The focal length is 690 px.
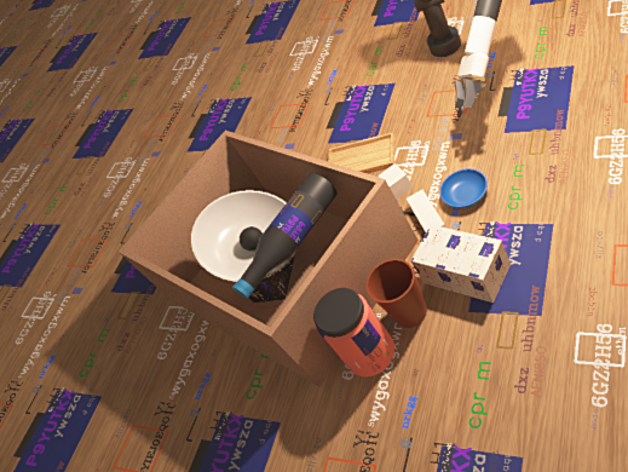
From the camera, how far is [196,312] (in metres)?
1.296

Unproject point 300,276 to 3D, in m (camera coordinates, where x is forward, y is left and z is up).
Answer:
(1.269, 0.023, -0.073)

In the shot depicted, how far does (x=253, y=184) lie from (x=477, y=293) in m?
0.551

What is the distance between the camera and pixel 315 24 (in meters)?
1.759

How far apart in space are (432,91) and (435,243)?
0.453m

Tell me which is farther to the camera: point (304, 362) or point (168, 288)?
point (168, 288)

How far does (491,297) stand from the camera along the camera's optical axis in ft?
3.477

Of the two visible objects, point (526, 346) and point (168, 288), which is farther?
point (168, 288)

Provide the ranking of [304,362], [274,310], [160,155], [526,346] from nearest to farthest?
[526,346] → [304,362] → [274,310] → [160,155]

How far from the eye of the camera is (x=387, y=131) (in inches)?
55.28

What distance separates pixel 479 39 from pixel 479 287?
43.1 centimetres

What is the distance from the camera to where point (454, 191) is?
1.229 metres

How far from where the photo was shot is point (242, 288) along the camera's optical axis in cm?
111.2

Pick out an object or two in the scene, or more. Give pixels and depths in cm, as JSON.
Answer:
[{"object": "cup", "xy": [395, 285], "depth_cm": 111.2}, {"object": "tray", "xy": [366, 154], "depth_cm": 138.6}, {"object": "block", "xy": [425, 211], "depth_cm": 120.5}, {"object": "bottle", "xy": [287, 230], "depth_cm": 113.1}]

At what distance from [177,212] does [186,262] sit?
107 mm

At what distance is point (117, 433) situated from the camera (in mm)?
1240

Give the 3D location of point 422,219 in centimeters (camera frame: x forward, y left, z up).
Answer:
(119.6, -19.0, 2.8)

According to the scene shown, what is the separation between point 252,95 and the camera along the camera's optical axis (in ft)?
5.529
